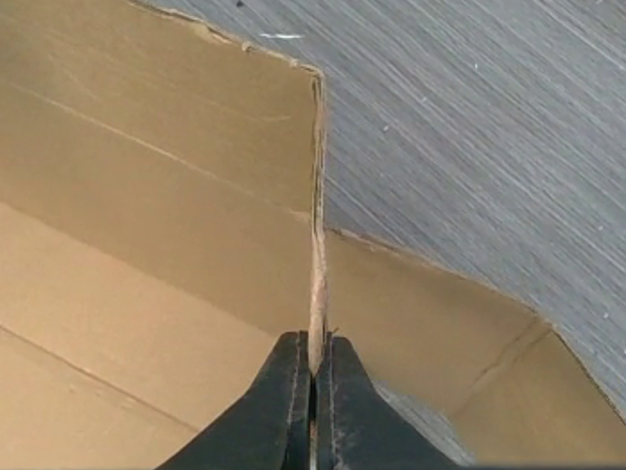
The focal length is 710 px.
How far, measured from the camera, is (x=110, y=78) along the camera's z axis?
0.583ft

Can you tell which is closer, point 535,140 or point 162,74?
point 162,74

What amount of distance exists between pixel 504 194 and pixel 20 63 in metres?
0.260

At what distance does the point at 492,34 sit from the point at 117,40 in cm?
29.1

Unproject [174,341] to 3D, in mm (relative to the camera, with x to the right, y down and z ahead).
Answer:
(-71, 55, 361)

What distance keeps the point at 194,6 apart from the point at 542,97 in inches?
8.16

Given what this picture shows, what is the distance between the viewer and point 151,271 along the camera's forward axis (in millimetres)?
360

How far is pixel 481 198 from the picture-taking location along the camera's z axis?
1.240ft

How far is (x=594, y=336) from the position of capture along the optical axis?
0.355 meters

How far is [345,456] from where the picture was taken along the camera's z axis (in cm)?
8.2

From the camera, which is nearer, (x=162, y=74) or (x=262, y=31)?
(x=162, y=74)

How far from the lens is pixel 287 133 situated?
0.519ft

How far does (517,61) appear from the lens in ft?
1.303

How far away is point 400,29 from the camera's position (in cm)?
40.7

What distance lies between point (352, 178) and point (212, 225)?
156 millimetres

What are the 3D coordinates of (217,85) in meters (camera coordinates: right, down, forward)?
(-0.021, -0.033, 0.156)

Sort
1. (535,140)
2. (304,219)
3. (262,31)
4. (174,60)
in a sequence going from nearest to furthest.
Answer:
1. (174,60)
2. (304,219)
3. (535,140)
4. (262,31)

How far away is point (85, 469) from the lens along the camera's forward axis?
34.7cm

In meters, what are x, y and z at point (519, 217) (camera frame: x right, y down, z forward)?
(0.110, -0.009, 0.373)

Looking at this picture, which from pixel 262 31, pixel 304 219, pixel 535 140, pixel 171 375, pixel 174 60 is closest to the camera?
pixel 174 60

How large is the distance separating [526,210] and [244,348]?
0.542ft

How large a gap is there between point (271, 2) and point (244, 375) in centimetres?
21.7

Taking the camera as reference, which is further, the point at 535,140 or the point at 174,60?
the point at 535,140
